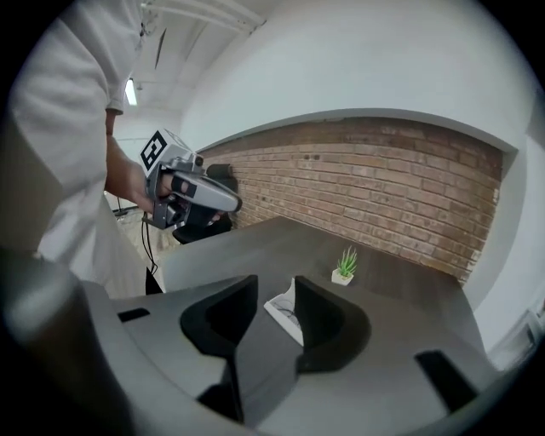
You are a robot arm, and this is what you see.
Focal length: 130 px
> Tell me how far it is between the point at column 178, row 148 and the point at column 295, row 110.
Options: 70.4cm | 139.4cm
70.4cm
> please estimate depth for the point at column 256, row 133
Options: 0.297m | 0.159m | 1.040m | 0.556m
1.040m
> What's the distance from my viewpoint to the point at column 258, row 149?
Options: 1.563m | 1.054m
1.054m
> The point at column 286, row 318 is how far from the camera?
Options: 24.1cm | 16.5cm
24.1cm
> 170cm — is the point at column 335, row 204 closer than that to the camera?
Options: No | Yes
Yes
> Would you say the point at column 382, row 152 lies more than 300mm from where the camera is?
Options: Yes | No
Yes
